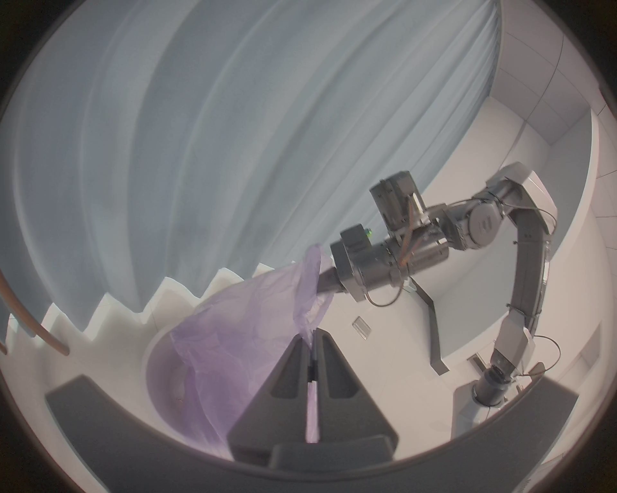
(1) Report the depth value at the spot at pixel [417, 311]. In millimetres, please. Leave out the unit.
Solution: 1440
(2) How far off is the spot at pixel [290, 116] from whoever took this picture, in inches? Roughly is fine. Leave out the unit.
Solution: 13
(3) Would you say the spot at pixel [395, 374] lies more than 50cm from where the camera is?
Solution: yes
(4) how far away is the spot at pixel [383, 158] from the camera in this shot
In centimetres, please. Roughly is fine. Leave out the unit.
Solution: 64
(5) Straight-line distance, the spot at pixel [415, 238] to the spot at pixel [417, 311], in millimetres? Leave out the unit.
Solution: 1736
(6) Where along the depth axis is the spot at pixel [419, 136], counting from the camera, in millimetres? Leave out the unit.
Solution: 687
